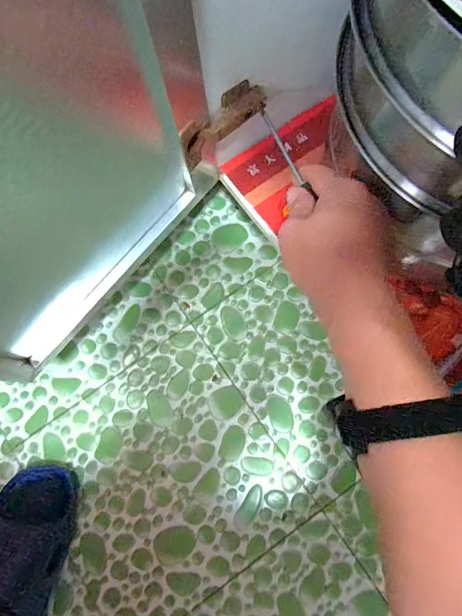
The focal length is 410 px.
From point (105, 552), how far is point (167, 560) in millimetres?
80

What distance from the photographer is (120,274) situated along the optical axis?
18.72 inches

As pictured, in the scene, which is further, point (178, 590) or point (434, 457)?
point (178, 590)

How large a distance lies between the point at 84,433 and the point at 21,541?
0.139 m

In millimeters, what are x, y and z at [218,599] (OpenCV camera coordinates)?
(-15, 356, 504)

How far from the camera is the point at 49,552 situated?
1.669 ft

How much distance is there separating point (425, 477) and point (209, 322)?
389mm

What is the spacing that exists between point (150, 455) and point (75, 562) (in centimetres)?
15.6

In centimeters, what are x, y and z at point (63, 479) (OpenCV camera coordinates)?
(-21.9, 22.4, 53.9)

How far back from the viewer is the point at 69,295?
462mm

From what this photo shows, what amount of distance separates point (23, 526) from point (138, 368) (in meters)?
0.234

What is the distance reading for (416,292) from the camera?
44.6cm

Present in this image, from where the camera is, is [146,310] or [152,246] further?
[146,310]

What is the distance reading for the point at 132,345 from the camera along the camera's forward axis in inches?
22.95

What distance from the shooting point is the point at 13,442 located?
0.558 m

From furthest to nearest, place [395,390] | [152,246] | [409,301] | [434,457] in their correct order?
[152,246], [409,301], [395,390], [434,457]

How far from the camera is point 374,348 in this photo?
270 mm

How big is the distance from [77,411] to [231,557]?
276 mm

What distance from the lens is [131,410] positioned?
0.561 m

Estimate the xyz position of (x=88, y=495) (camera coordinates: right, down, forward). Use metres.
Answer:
(-0.186, 0.244, 0.537)

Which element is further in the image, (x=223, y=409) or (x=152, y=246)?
(x=223, y=409)

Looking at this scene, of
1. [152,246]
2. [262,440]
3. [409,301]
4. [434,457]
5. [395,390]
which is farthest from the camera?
[262,440]

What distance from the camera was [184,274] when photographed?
23.68 inches
